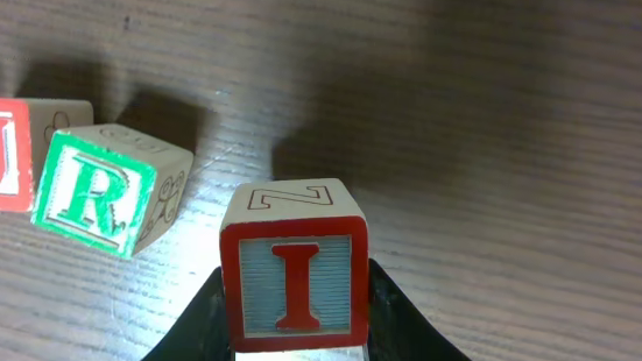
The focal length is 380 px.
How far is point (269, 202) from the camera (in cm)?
9.0
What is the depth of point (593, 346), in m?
0.125
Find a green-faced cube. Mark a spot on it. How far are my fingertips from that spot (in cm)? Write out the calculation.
Where the fingertips would meet: at (286, 298), depth: about 9.5 cm
Green-faced cube: at (117, 171), depth: about 9.8 cm
Forward = object depth - fingertip depth = 9.8 - 9.5 = 0.3 cm
Right of the fingertips: about -4.4 cm
Down from the fingertips: about -3.2 cm
Straight-line distance = sqrt(forward^2 + right^2 + down^2) = sqrt(0.3^2 + (-4.4)^2 + (-3.2)^2) = 5.4 cm
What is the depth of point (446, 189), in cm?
12.2
